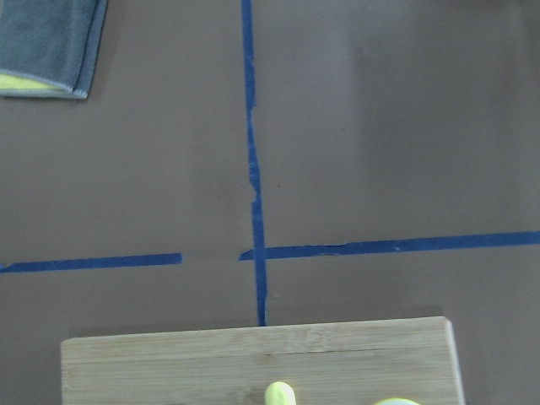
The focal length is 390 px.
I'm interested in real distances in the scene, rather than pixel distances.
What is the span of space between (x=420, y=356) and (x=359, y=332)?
4.3cm

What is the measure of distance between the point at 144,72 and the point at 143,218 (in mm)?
138

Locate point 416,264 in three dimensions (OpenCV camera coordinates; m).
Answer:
(0.109, 0.048, 0.293)

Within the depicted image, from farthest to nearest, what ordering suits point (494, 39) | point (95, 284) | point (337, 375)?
1. point (95, 284)
2. point (494, 39)
3. point (337, 375)

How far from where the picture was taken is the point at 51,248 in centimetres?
36.5

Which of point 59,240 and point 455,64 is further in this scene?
point 59,240

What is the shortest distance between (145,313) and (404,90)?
0.284 meters

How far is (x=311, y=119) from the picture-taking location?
1.063 ft

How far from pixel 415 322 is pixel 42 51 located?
41.7 centimetres

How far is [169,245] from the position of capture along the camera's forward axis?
33.9cm

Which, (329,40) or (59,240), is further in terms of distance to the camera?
(59,240)

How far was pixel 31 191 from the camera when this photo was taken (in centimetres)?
37.7

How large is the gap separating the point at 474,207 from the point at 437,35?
0.139 metres

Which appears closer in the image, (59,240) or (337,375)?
(337,375)

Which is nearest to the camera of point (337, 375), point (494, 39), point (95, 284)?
point (337, 375)

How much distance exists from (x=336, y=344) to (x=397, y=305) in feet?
0.179

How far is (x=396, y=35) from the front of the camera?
0.317m

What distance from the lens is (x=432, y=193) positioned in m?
0.297

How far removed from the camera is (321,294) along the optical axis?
1.002 feet

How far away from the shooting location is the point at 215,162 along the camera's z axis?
13.32 inches

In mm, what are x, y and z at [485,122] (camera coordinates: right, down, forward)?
(162, -59, 295)

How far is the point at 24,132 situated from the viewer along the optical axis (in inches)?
15.25

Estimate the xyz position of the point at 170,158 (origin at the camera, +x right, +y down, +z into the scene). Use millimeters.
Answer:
(-90, -38, 348)
